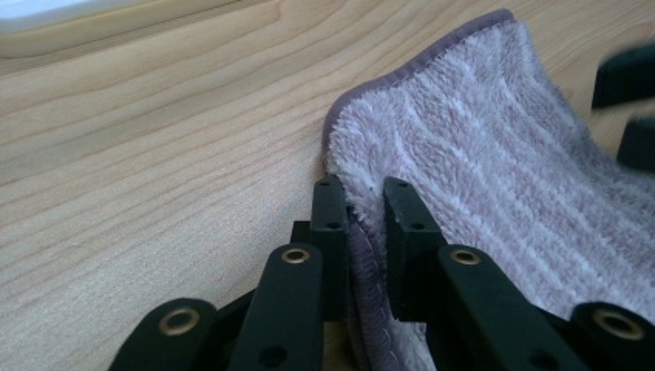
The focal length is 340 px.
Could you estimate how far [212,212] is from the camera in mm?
109

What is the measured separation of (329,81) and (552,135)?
4.06 inches

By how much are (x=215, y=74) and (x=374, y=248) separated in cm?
10.2

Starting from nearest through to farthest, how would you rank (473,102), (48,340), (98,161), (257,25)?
(48,340), (98,161), (473,102), (257,25)

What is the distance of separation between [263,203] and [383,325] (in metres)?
0.056

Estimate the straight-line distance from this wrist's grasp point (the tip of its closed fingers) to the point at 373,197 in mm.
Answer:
18

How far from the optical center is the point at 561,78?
0.188 m

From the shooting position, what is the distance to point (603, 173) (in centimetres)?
14.5

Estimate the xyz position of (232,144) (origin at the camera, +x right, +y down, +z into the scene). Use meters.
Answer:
(-0.036, -0.015, 0.125)

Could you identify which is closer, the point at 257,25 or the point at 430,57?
the point at 430,57

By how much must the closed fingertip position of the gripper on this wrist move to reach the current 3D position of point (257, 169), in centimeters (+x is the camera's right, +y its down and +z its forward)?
(-3.5, -1.3, 0.7)

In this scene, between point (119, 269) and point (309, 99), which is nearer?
point (119, 269)

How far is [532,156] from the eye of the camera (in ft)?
0.460

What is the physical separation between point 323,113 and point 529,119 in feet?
0.307

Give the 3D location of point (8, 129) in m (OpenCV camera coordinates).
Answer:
(-0.108, -0.019, 0.113)

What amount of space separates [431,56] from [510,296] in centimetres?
11.6

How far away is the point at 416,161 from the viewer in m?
0.122

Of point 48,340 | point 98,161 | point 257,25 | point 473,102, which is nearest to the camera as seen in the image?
point 48,340

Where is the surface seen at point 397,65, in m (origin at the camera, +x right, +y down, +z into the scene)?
(0.035, -0.060, 0.167)

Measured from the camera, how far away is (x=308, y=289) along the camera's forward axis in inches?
2.31

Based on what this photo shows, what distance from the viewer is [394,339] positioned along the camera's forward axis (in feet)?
0.268

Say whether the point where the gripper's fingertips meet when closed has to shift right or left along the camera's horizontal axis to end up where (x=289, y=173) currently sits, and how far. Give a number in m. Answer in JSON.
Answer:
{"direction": "left", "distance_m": 0.024}

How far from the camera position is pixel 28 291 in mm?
89

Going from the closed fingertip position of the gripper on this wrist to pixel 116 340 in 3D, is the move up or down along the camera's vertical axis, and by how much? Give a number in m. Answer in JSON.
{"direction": "down", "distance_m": 0.033}

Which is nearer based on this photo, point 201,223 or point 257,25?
point 201,223

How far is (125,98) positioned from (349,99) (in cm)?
8.6

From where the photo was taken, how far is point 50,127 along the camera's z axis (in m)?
0.116
